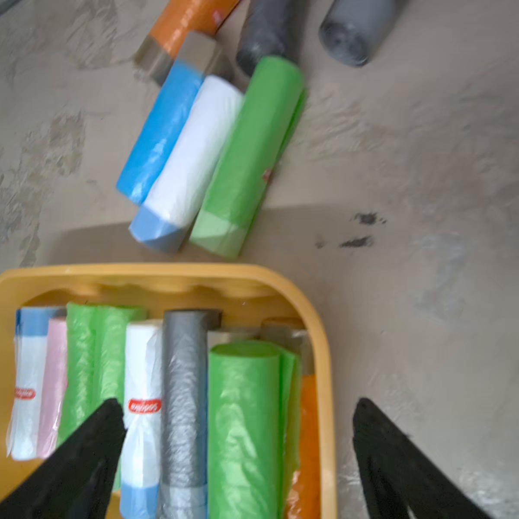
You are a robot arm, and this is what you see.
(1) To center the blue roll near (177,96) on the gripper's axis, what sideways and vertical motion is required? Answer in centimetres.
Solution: left by 5.6 and up by 9.2
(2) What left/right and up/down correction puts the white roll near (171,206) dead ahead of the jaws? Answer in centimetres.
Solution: left by 6.0 and up by 1.0
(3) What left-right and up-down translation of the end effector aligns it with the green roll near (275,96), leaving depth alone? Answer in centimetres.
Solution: right by 2.8 and up by 9.2
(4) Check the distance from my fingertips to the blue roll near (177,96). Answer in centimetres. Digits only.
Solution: 25.8
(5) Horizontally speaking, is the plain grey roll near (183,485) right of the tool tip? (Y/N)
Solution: N
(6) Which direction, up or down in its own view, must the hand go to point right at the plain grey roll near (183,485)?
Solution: down
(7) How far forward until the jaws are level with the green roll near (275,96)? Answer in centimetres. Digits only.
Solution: 19.4
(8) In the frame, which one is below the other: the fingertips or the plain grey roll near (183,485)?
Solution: the plain grey roll near (183,485)
